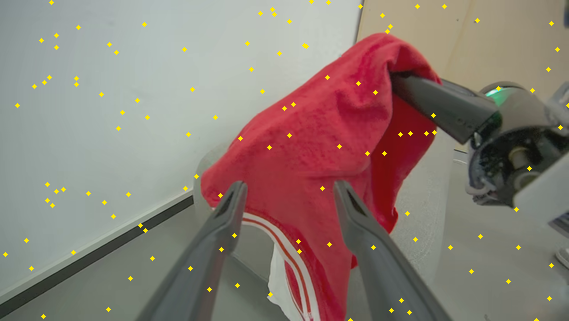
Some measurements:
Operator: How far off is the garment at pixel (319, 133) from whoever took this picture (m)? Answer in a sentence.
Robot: The distance from the camera to the garment at pixel (319, 133) is 0.142 meters.
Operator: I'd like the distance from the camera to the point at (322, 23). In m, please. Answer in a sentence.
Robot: As far as I can tell, the point at (322, 23) is 1.082 meters from the camera.
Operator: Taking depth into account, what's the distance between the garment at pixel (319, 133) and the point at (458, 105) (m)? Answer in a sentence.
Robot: The vector from the garment at pixel (319, 133) to the point at (458, 105) has a length of 0.091 meters.
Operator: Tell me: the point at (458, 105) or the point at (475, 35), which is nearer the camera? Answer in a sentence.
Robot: Between the point at (458, 105) and the point at (475, 35), the one that comes first in depth is the point at (458, 105).
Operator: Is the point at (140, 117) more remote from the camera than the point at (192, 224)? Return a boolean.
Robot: False
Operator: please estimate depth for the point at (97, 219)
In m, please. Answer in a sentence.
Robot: The point at (97, 219) is at a depth of 0.583 meters.
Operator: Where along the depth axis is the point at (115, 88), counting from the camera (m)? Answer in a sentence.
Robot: The depth at the point at (115, 88) is 0.515 meters.
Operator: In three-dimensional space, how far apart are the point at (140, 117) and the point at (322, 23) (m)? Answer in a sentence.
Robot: A straight line from the point at (140, 117) to the point at (322, 23) would be 0.978 meters long.
